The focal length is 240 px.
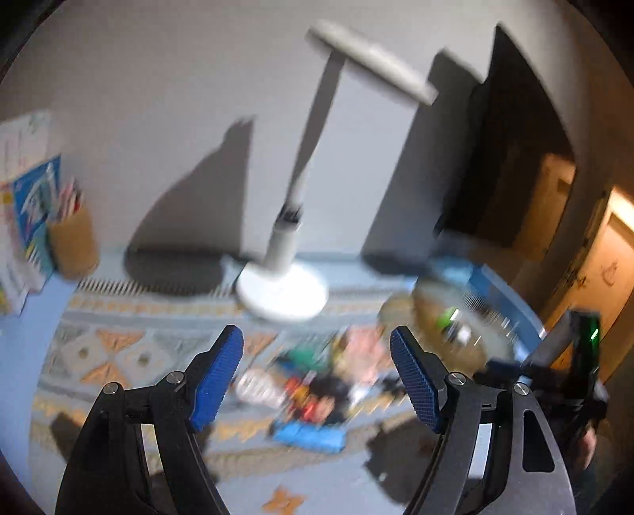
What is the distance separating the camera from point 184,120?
0.293 metres

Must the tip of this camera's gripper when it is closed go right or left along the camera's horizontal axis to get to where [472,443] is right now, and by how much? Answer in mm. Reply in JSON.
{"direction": "right", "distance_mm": 44}

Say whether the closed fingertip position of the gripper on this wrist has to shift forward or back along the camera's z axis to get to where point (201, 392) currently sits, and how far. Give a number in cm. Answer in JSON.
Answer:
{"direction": "back", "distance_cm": 6.2}

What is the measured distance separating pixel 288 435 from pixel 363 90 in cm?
51.9

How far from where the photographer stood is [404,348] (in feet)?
0.326

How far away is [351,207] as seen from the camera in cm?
48.3

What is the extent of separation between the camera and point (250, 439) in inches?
8.14

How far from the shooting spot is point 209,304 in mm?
354

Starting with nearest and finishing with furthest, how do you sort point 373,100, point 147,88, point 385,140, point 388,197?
1. point 147,88
2. point 373,100
3. point 385,140
4. point 388,197

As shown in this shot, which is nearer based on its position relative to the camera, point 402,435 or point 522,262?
point 402,435

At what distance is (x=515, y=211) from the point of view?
514mm

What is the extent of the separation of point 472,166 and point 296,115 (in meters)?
0.348

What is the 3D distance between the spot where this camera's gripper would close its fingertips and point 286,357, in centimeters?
19.8

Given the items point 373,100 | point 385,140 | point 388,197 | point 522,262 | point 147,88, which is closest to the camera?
point 147,88

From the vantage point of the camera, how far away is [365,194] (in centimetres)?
47.4

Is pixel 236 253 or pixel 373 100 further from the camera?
pixel 236 253

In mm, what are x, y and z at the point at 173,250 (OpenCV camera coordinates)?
(-273, -27, 419)

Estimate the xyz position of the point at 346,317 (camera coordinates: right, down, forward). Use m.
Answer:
(0.056, 0.093, 0.417)

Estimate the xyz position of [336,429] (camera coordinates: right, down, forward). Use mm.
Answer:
(25, 189, 232)

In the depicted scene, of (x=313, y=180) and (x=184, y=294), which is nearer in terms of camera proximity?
(x=184, y=294)

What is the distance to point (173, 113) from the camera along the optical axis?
279 millimetres

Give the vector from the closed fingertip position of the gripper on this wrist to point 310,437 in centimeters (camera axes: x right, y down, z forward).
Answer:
(-0.3, 15.4, 8.7)

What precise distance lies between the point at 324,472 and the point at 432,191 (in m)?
0.583

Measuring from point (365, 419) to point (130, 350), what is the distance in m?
0.319

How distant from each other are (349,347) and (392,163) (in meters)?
0.362

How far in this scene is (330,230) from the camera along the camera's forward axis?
503 millimetres

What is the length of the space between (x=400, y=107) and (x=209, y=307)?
1.624ft
